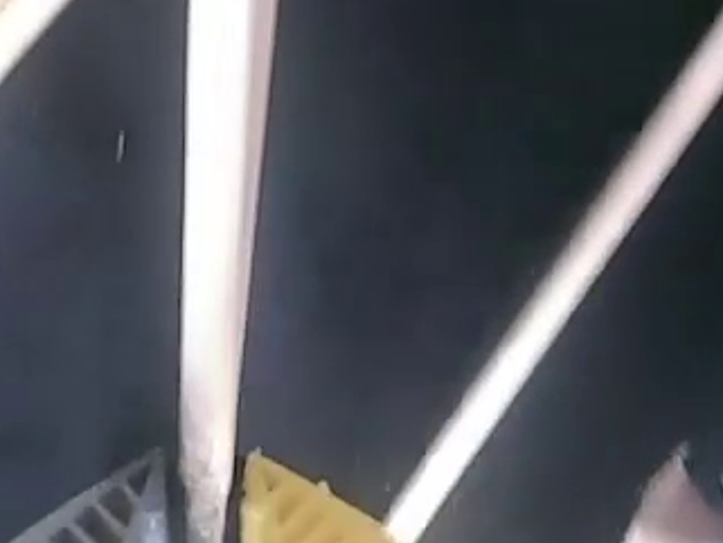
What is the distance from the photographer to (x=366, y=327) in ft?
0.580

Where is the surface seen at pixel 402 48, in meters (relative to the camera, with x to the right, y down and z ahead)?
(0.006, -0.033, 0.158)

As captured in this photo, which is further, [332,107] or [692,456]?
[692,456]

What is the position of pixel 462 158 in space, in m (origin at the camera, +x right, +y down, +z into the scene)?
(0.016, -0.018, 0.166)

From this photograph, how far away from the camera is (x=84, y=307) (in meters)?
0.167

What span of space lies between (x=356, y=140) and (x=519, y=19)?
0.030 m

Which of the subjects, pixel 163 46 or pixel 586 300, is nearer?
pixel 163 46

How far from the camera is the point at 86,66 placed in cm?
15.2

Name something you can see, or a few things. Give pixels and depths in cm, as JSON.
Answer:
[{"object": "black bench", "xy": [498, 10], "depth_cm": 15.8}]

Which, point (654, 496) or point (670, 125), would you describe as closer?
point (670, 125)

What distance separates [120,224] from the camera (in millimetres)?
162

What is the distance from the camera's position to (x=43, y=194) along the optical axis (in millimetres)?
158

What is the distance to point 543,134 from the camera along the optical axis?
0.167 m

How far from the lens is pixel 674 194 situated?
174 millimetres

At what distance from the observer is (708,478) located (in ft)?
0.662

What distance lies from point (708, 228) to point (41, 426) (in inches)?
4.67

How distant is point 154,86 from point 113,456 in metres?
0.067
